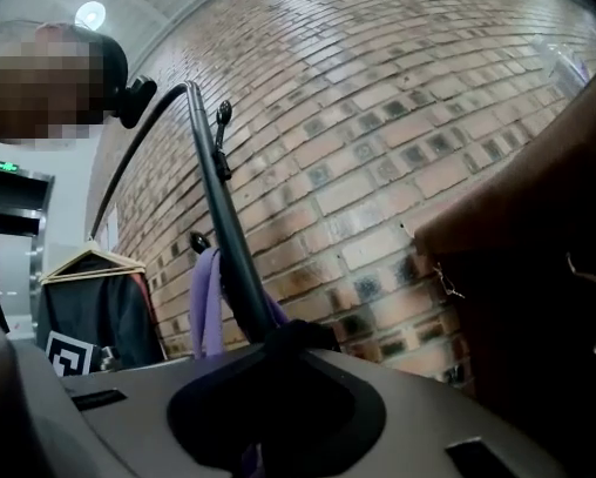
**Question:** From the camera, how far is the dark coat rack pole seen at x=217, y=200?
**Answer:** Around 15.8 cm.

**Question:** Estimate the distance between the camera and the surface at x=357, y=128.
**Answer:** Around 35.2 cm.

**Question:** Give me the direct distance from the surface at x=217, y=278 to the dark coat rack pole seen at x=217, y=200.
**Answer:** Around 7.5 cm.

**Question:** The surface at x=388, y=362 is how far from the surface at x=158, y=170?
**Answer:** Around 100.4 cm.

